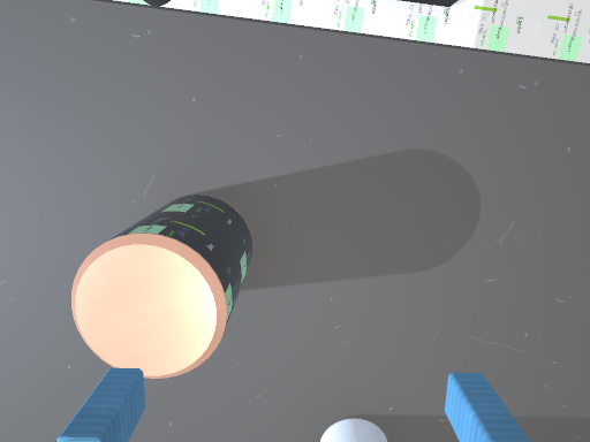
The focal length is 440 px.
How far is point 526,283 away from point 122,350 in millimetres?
266

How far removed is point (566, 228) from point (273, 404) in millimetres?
247

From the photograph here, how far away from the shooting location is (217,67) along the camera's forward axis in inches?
11.13

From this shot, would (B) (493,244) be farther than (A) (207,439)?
No

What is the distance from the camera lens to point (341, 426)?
0.33 metres

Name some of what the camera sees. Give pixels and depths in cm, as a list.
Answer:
- can (164, 287): 20.1 cm

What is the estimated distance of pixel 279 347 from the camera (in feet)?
1.07

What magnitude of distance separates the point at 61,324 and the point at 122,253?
174 mm

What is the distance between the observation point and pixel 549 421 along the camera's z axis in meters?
0.34

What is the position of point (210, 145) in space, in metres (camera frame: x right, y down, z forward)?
(-0.057, -0.050, 0.294)

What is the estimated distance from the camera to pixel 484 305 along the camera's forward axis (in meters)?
0.32

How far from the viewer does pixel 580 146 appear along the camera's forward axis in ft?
0.94

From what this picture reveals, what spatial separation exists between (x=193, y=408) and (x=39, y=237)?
17.1cm

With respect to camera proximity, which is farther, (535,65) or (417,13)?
(417,13)

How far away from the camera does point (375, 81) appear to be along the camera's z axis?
282mm

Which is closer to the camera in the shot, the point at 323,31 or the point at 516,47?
the point at 323,31

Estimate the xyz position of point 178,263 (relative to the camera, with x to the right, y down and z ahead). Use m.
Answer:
(-0.053, 0.019, 0.198)

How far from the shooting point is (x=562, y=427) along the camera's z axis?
33.7cm
